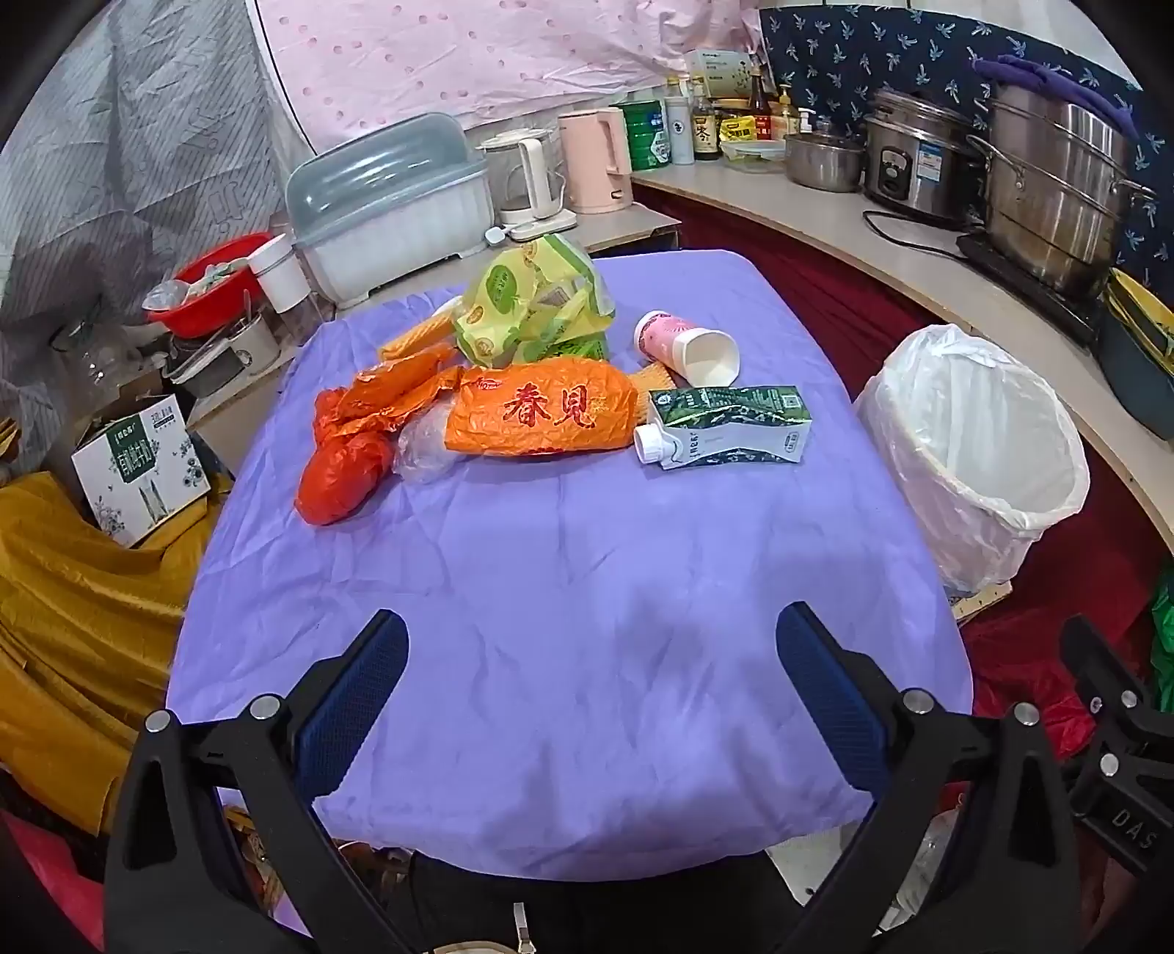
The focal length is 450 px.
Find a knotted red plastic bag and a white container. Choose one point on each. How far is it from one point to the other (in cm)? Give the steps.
Knotted red plastic bag: pixel (344, 468), depth ≈ 31.9 cm
White container: pixel (703, 356), depth ≈ 37.1 cm
Offset across the image ≈ 30.7 cm
Depth offset = 37.1 - 31.9 = 5.2 cm
Straight-line distance = √(offset across the image² + depth offset²) = √(30.7² + 5.2²) = 31.1 cm
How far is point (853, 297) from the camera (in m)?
0.58
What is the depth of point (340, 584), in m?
0.31
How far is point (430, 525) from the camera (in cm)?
33.9
